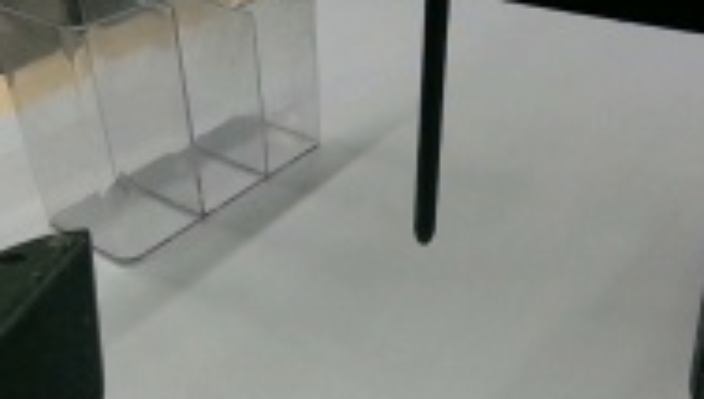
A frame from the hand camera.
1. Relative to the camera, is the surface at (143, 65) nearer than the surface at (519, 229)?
Yep.
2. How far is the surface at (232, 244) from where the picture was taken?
0.339 m.
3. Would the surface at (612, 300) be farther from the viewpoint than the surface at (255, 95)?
Nope.
